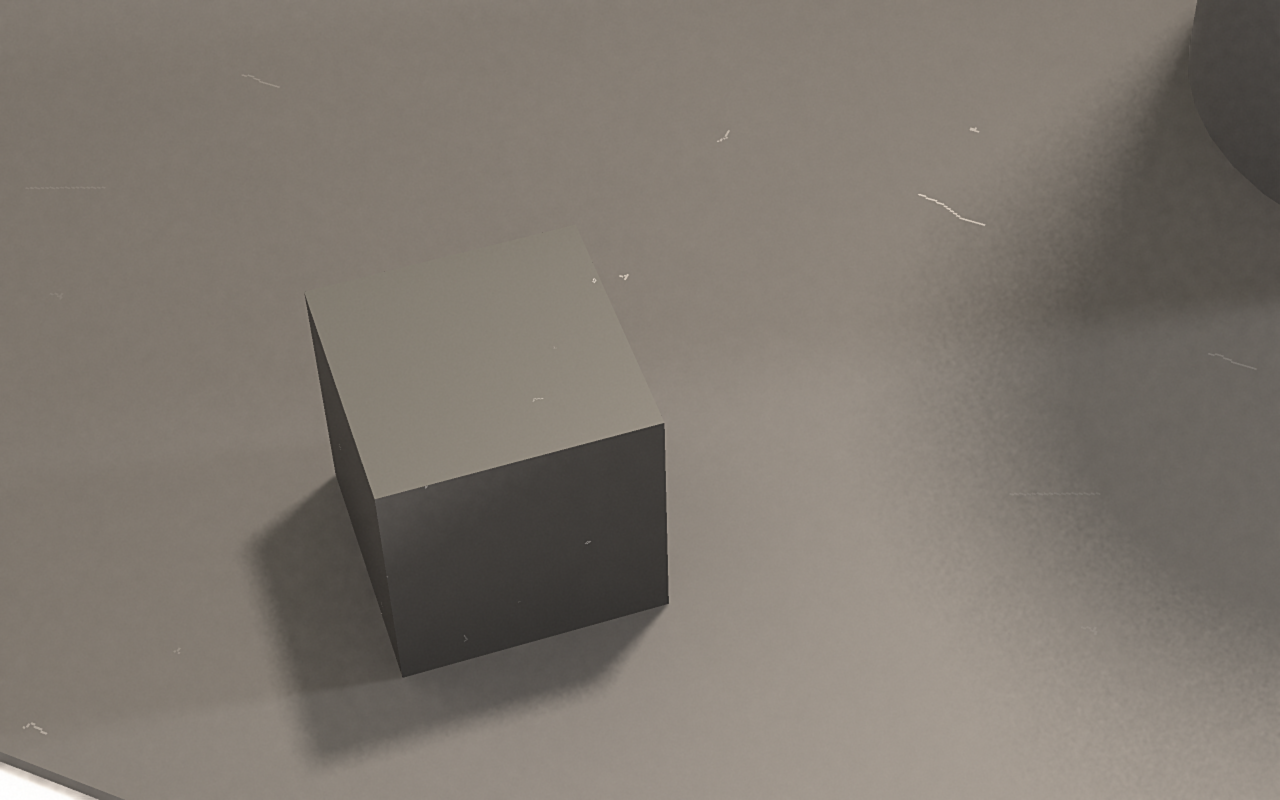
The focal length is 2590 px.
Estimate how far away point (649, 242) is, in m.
0.41
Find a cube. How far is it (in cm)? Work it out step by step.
Pixel: (493, 448)
Edges: (446, 257), (552, 635)
Span in the image = sqrt((552 - 446)**2 + (635 - 257)**2) = 393 px
Actual span ~ 5.5 cm
Distance from the camera = focal length * actual span / span in the image = 2590 * 5.5 / 393 = 36.2 cm
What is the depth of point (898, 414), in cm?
38.9
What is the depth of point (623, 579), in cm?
35.9
